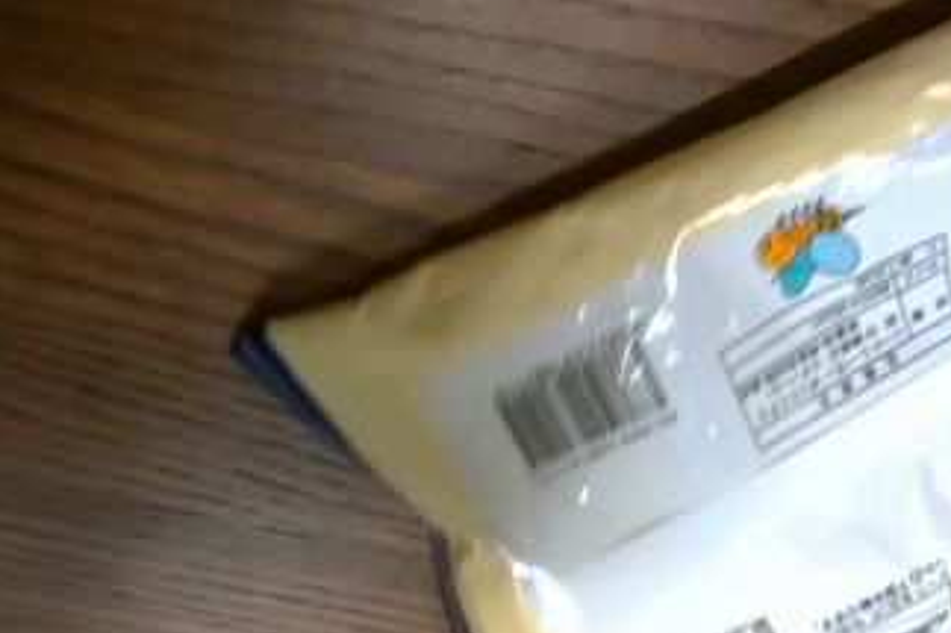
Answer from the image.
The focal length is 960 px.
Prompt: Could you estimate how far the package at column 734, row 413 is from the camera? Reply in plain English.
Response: The package at column 734, row 413 sits 16.6 cm from the camera.

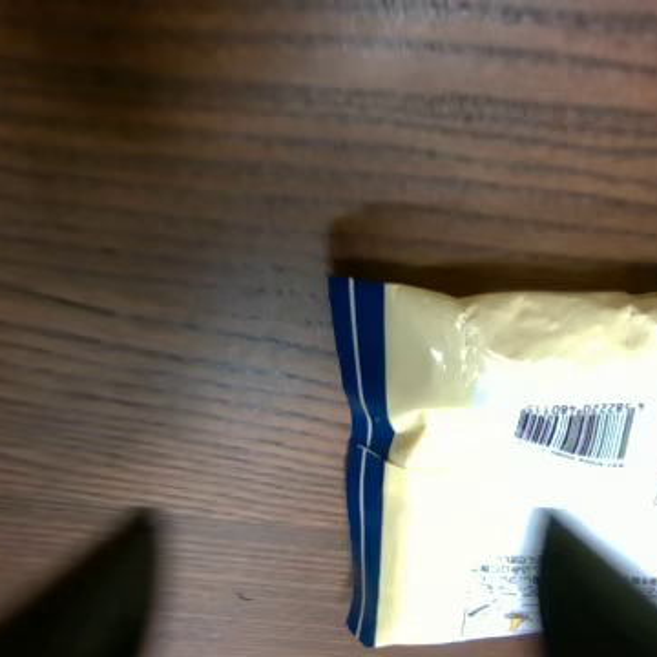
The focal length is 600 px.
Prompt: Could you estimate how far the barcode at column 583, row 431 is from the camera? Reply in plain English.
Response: The barcode at column 583, row 431 sits 13.4 cm from the camera.

